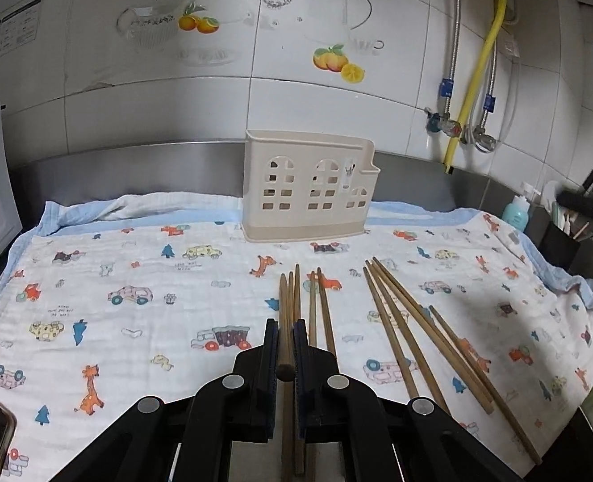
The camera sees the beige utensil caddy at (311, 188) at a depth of 35.7 centimetres.
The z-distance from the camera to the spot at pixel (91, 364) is 17.2 centimetres.
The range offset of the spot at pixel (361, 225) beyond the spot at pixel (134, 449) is 39.6 centimetres.
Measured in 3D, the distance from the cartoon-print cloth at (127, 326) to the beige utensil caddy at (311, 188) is 27.2 centimetres.
